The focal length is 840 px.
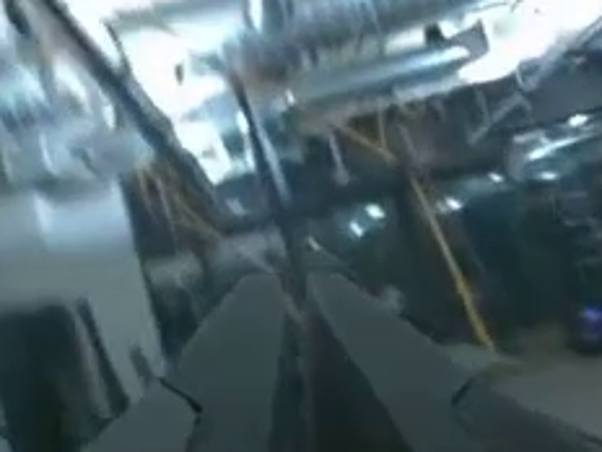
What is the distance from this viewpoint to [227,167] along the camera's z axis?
474.6cm

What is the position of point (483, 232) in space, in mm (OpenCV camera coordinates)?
(1021, 27, 4931)

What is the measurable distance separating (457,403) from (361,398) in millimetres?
12

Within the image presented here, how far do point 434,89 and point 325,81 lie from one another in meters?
0.631

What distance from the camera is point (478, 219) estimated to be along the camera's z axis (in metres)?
4.917

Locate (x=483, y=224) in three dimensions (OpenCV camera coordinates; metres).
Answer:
(1.019, -0.017, 4.916)

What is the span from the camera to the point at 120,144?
4615mm

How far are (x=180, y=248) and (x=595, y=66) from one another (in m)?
2.590

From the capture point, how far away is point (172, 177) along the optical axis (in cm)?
467.6

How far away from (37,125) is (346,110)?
1749 mm

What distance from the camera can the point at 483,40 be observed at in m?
4.928

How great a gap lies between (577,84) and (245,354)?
519.5cm

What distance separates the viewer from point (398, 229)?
4.875 m

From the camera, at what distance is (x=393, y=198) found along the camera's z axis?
4882 mm

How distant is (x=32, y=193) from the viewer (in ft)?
14.799

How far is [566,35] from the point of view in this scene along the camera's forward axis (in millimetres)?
4943

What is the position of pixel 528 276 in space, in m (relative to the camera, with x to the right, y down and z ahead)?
(1.266, 0.275, 4.954)
